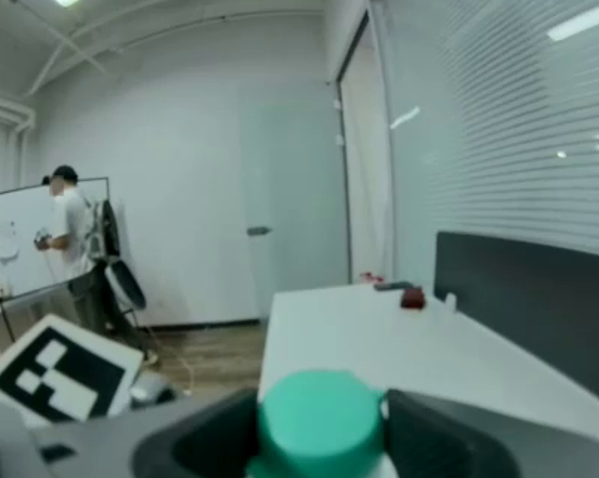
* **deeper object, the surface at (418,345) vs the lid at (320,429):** the surface at (418,345)
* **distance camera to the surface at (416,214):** 880 mm
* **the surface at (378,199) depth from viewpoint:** 2304 mm
